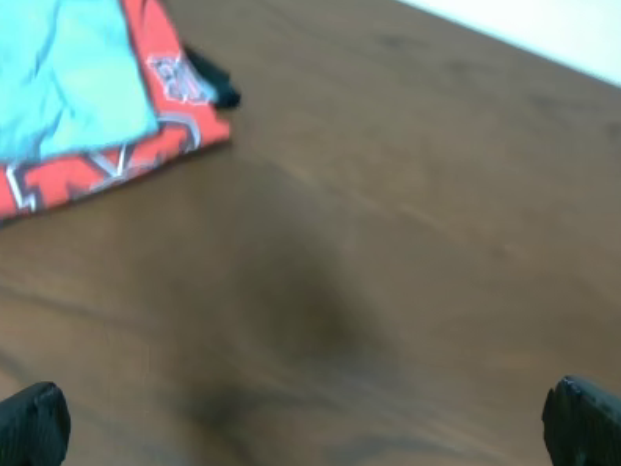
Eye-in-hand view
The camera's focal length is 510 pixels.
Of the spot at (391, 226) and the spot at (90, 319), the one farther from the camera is the spot at (391, 226).
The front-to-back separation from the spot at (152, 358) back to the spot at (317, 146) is 13.6 cm.
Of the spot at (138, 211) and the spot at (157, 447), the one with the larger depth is the spot at (138, 211).
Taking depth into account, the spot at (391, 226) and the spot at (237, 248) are 14.0 cm apart.
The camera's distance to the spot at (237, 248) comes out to 41.3 cm.
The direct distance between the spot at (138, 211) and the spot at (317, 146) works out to 17.8 cm.
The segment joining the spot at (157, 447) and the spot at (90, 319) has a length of 10.2 cm.
